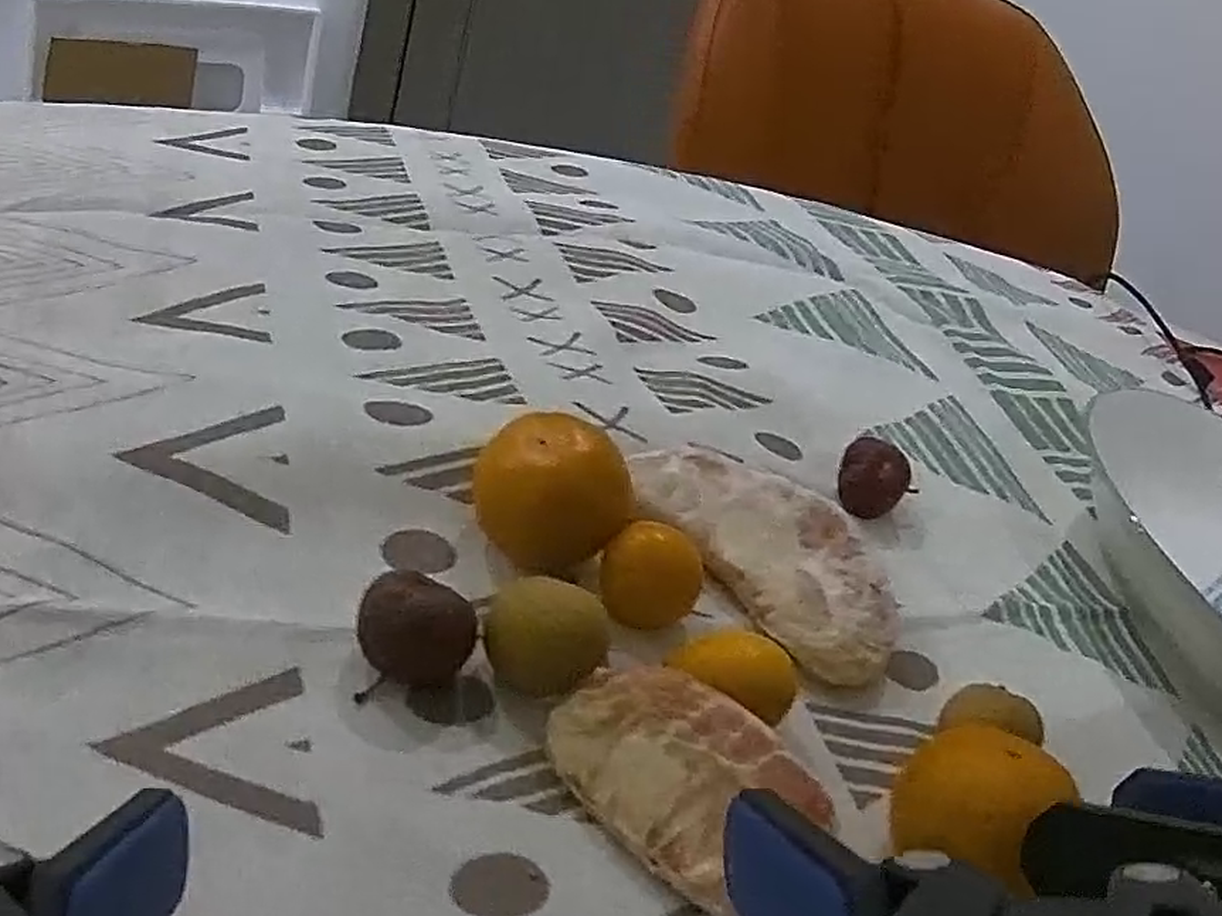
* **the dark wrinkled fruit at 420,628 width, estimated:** 2.5 centimeters.
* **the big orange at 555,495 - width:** 3.7 centimeters.
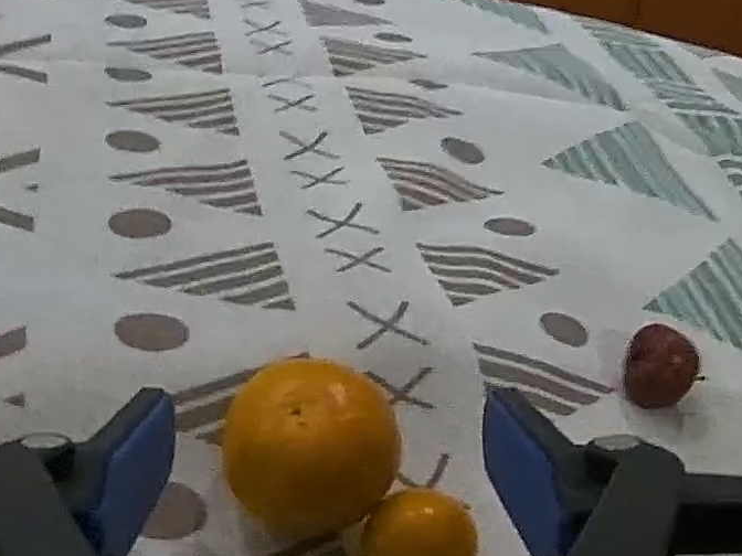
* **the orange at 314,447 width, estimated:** 3.8 centimeters.
